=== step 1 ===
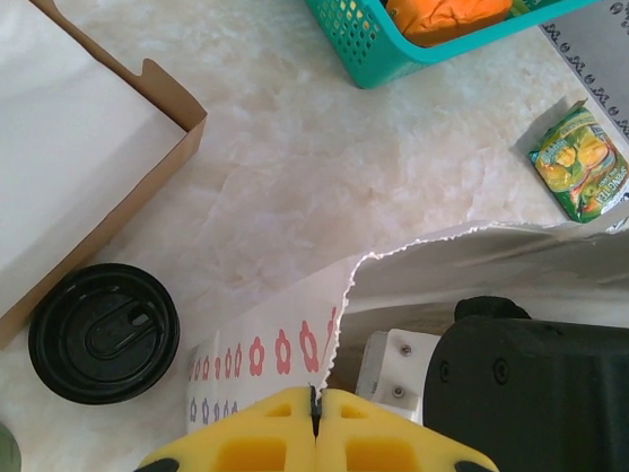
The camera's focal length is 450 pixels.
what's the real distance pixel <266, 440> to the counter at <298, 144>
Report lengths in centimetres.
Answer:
about 36.0cm
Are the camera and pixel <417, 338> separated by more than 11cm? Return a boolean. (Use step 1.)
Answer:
true
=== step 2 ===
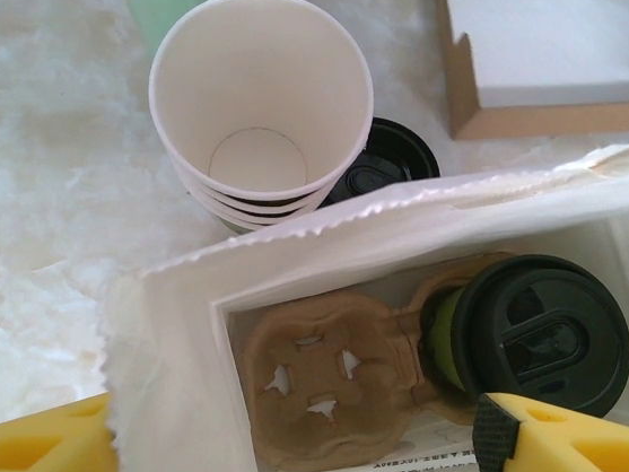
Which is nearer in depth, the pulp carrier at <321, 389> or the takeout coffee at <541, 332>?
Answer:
the takeout coffee
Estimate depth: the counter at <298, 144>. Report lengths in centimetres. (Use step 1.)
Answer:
about 41.2cm
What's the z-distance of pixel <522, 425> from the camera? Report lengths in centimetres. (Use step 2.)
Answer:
about 7.5cm
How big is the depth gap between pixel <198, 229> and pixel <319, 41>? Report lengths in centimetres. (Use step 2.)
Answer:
about 12.2cm
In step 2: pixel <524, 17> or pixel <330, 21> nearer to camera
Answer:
pixel <330, 21>
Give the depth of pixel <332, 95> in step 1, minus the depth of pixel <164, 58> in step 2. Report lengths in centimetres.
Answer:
26.7cm
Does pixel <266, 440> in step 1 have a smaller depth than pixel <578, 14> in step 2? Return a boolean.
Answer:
true
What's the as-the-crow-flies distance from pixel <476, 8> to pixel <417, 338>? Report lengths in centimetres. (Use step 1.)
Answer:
about 35.2cm
